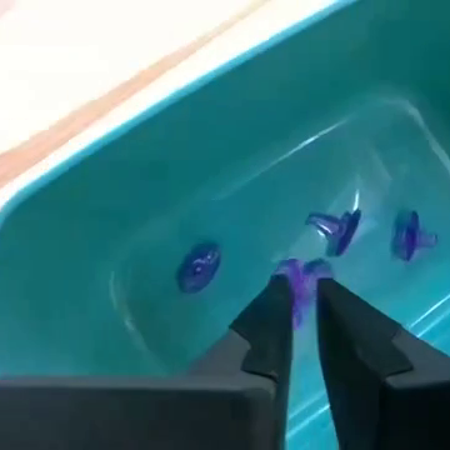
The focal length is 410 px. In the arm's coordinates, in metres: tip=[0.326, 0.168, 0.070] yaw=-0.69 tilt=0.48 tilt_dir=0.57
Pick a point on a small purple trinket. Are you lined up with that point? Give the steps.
Small purple trinket: pixel (198, 269)
Where the gripper would land: (269, 288)
Error right in the image ≈ -0.031 m
Error up in the image ≈ 0.009 m
Image right, in the arm's axes = (cos(yaw), sin(yaw)) = (cos(-0.69), sin(-0.69)) = (0.771, -0.637)
Image up, in the arm's axes = (-sin(yaw), cos(yaw)) = (0.637, 0.771)
Move = error right × image right + error up × image up = -0.031 × (0.771, -0.637) + 0.009 × (0.637, 0.771) = (-0.018, 0.027) m
Goal = tip + move = (0.326, 0.168) + (-0.018, 0.027) = (0.308, 0.195) m
Distance to move = √((-0.018)² + 0.027²) = 0.032 m
Lined up (within 0.02 m)? 0.032 ≥ 0.02, so no
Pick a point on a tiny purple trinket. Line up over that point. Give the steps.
Tiny purple trinket: pixel (411, 238)
Where the gripper would land: (269, 288)
Error right in the image ≈ 0.070 m
Error up in the image ≈ 0.024 m
Image right, in the arm's axes = (cos(yaw), sin(yaw)) = (cos(-0.69), sin(-0.69)) = (0.771, -0.637)
Image up, in the arm's axes = (-sin(yaw), cos(yaw)) = (0.637, 0.771)
Move = error right × image right + error up × image up = 0.070 × (0.771, -0.637) + 0.024 × (0.637, 0.771) = (0.069, -0.026) m
Goal = tip + move = (0.326, 0.168) + (0.069, -0.026) = (0.395, 0.142) m
Distance to move = √(0.069² + (-0.026)²) = 0.074 m
Lined up already (within 0.02 m)? 0.074 ≥ 0.02, so no
